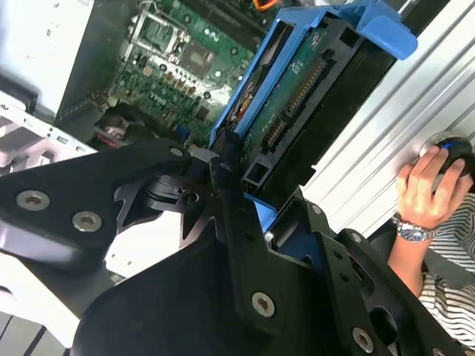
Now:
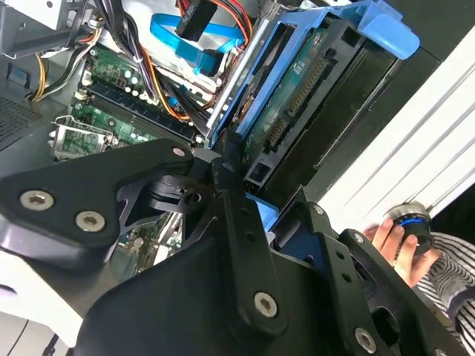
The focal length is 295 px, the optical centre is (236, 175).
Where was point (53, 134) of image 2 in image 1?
[134, 19]
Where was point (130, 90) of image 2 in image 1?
out of view
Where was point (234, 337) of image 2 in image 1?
on the gripper
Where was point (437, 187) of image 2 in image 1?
out of view
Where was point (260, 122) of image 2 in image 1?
moved
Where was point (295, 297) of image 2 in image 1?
on the gripper
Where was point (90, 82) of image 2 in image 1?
out of view
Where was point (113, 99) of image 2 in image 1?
out of view
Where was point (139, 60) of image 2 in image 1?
out of view
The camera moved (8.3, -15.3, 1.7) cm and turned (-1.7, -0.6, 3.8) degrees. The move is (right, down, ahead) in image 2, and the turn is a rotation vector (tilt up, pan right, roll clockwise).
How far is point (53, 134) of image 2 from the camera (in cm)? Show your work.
Match in image 1: (134, 19)
Lens distortion: small
Corrected for the turn = (134, 19) rotated by (1.7, 0.6, -3.8) degrees = (125, 15)
Shift in y = 15 - 134 = -119 px
Pixels from centre = 15 - 175 = -160 px
Depth = (focal length · move down - pixels from centre · move ahead) / shift = (295 · (-15.3) - (-160) · 1.7) / (-119) = (-4513.5 - (-272)) / (-119) = -4241.5 / (-119) = 35.6 cm
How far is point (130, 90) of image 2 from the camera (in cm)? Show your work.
Match in image 1: out of view, so can't triangulate
Depth ≈ 34.4 cm
